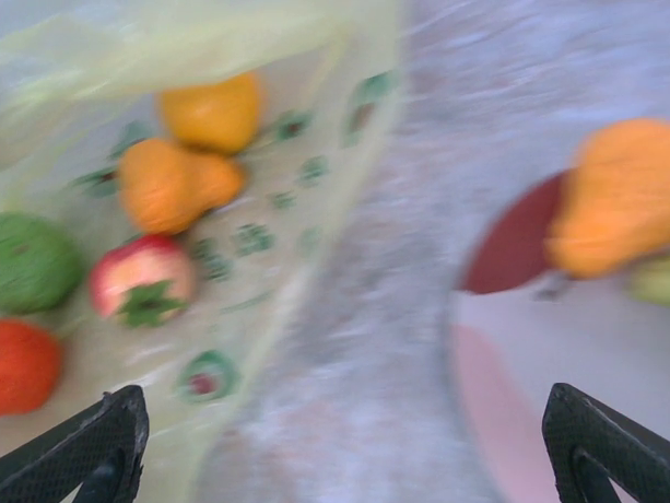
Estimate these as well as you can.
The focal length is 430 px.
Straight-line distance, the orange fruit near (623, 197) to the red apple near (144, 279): 25.7 centimeters.
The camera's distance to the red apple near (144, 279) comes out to 25.0 centimeters.
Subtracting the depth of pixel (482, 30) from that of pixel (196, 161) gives -6.9 centimeters.
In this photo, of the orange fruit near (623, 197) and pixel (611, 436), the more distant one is the orange fruit near (623, 197).
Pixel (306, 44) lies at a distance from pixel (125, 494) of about 40.2 centimeters.
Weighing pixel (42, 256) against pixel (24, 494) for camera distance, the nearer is pixel (24, 494).
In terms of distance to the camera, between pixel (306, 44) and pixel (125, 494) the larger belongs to pixel (306, 44).
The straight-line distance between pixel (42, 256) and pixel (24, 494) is 24.9 centimeters.
